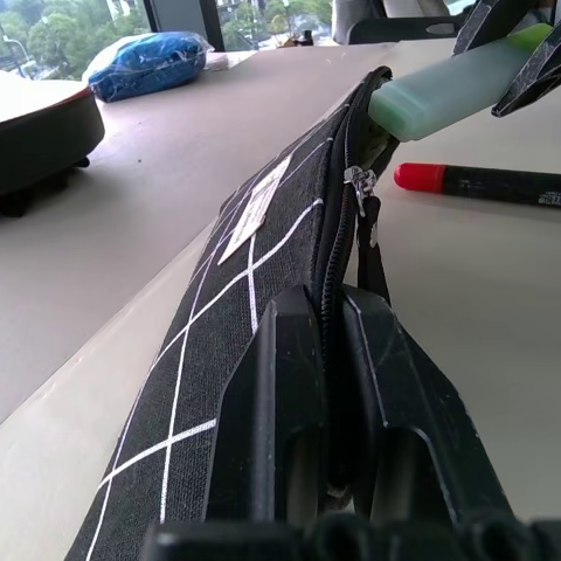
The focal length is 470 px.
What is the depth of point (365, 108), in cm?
14.9
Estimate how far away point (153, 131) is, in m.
0.473
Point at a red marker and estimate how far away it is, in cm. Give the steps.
Position in the image: (508, 187)
Opposite edges: (508, 203), (510, 171)
Apparent size = √((510 - 508)² + (203 - 171)²) = 32 px
Physical size ≈ 1.8 cm
Distance = focal length · physical size / apparent size = 470 · 1.8 / 32 = 26.4 cm
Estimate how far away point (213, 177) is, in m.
0.361
